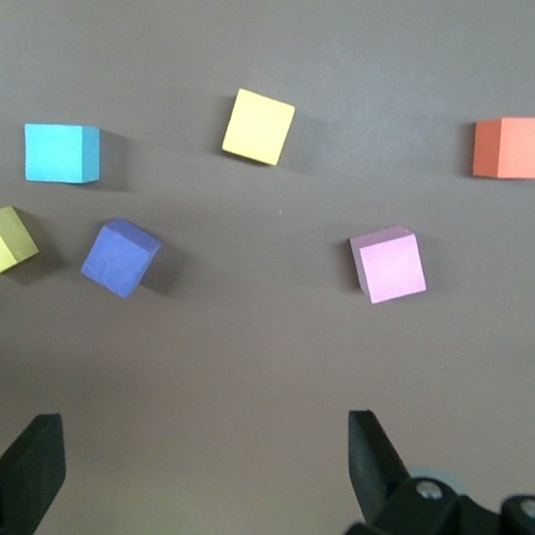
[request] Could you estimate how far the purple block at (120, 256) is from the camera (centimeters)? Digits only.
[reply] 52
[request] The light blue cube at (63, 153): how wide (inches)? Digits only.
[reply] 3
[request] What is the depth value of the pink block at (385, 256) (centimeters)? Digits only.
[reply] 51
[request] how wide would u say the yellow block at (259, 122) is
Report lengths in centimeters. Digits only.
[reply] 6
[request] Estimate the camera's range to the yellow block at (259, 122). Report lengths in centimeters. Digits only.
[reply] 49
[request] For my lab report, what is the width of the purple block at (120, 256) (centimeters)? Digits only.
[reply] 6
